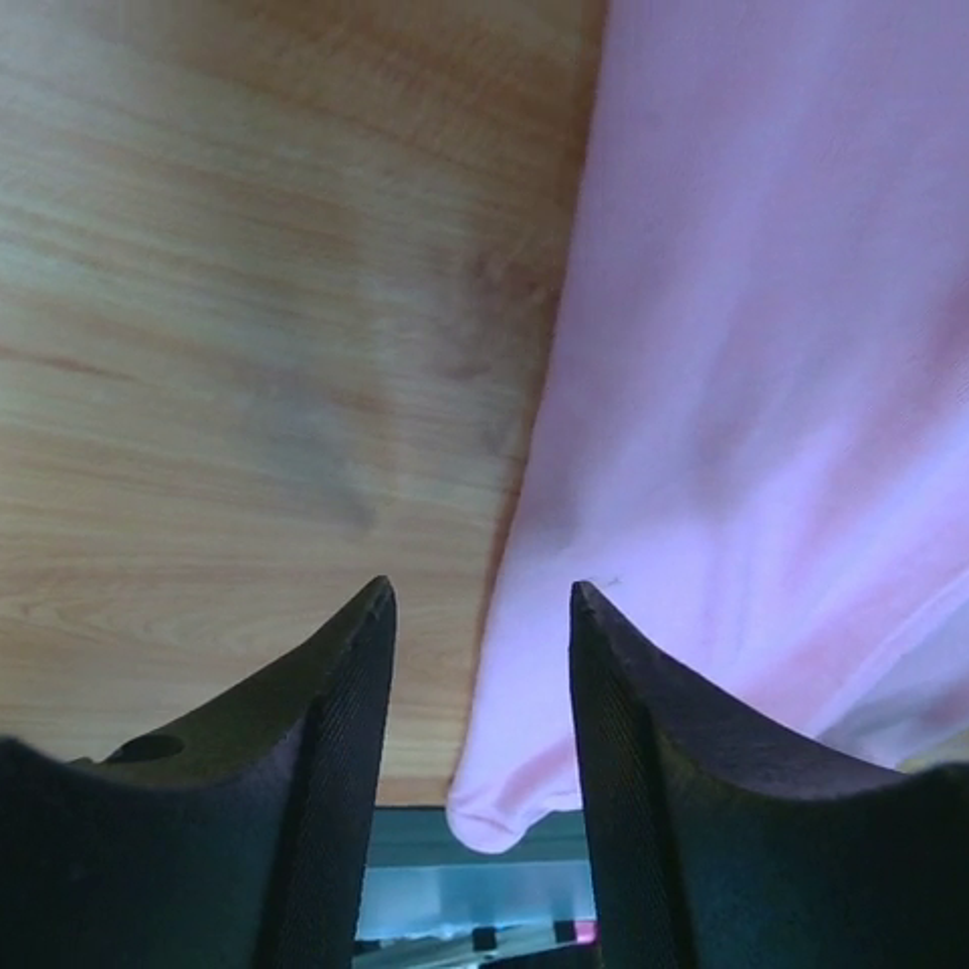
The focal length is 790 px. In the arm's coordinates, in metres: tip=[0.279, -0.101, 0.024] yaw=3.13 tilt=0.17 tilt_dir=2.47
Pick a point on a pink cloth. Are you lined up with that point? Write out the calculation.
Pink cloth: at (824, 445)
Where the gripper would land: (470, 528)
Gap right in the picture ≈ 0.064 m
Gap up in the picture ≈ 0.024 m
Picture right, in the arm's axes = (cos(yaw), sin(yaw)) = (cos(3.13), sin(3.13)) = (-1.000, 0.012)
Picture up, in the arm's axes = (-sin(yaw), cos(yaw)) = (-0.012, -1.000)
Move = gap right × picture right + gap up × picture up = 0.064 × (-1.000, 0.012) + 0.024 × (-0.012, -1.000) = (-0.064, -0.023) m
New position = tip + move = (0.279, -0.101) + (-0.064, -0.023) = (0.215, -0.124) m
Distance to move = √((-0.064)² + (-0.023)²) = 0.068 m
Lined up (within 0.02 m)? 0.068 ≥ 0.02, so no
